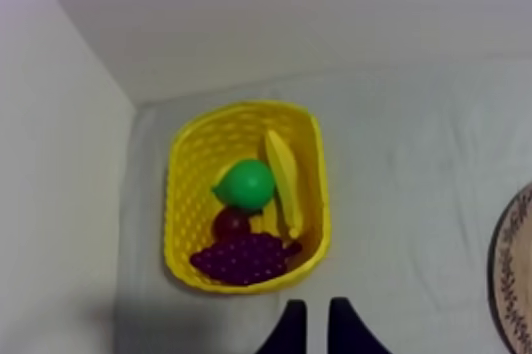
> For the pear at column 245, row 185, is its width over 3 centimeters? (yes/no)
yes
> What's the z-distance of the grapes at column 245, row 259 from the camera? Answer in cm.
45 centimeters
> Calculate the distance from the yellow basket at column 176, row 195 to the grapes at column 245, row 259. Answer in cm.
12 centimeters
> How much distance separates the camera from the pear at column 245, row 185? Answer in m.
0.49 meters
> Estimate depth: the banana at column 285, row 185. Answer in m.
0.50 meters
